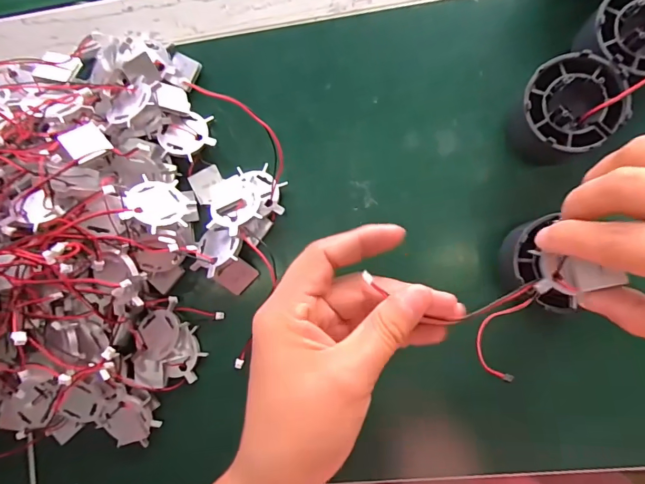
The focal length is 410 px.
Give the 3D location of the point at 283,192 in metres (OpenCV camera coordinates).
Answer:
(-0.025, -0.032, 0.269)

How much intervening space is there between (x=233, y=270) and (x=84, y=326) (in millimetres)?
93

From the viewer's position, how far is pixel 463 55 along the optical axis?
26.3cm

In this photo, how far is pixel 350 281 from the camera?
20.7 cm

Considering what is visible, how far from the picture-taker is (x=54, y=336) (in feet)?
0.804

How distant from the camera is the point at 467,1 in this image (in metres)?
0.262

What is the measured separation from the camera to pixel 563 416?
0.275 m

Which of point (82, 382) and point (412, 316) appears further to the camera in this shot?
point (82, 382)

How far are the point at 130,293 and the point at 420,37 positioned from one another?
0.238 metres

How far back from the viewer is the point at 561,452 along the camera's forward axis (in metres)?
0.271

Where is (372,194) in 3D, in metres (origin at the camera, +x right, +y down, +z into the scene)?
(0.032, -0.030, 0.266)

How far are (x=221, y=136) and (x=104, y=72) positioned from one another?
0.089 metres

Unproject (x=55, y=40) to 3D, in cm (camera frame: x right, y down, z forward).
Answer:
(-18.9, -14.3, 29.2)

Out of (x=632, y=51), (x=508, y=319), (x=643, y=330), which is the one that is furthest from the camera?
(x=508, y=319)

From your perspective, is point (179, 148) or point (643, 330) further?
point (179, 148)

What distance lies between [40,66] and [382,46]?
0.213 metres

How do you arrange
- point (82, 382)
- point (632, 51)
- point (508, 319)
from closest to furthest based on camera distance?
point (632, 51)
point (82, 382)
point (508, 319)

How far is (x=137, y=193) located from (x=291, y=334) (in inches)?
5.49

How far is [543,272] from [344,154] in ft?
0.445

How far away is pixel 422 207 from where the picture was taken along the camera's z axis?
26.0 centimetres

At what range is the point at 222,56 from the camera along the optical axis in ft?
0.914

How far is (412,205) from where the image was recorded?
261 millimetres

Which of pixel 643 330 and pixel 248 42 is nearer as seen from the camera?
pixel 643 330
